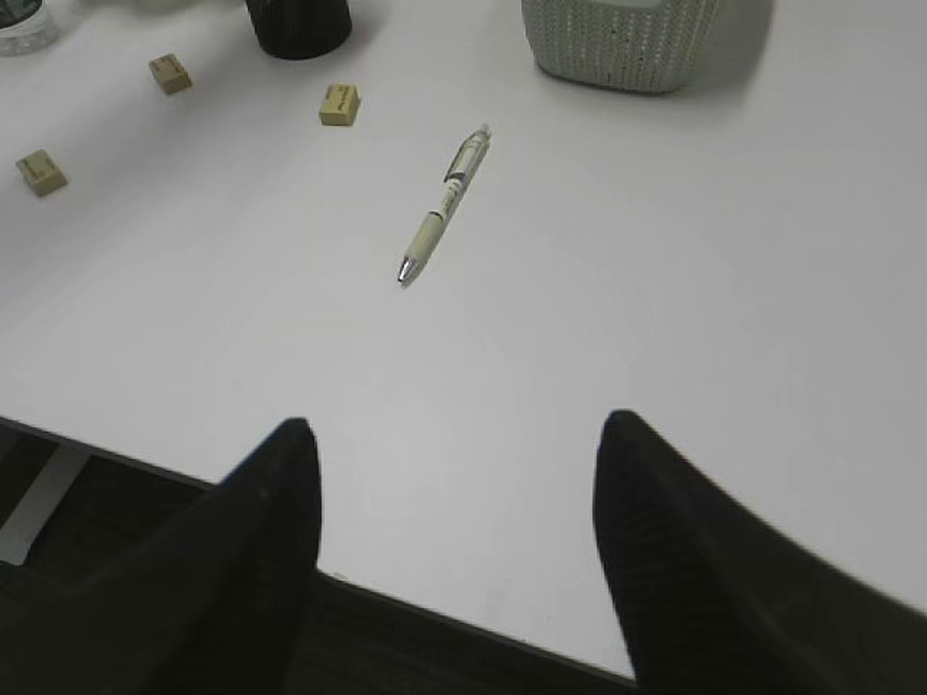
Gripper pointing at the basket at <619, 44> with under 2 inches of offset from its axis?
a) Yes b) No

b

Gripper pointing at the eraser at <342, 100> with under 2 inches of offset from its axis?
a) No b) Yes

a

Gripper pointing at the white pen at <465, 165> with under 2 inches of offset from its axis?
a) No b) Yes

b

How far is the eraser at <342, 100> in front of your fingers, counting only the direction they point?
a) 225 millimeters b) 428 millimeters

b

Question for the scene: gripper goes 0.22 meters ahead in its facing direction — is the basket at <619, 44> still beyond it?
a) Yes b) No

a

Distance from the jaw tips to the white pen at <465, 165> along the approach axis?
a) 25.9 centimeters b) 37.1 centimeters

b

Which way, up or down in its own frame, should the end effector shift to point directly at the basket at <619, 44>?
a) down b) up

b

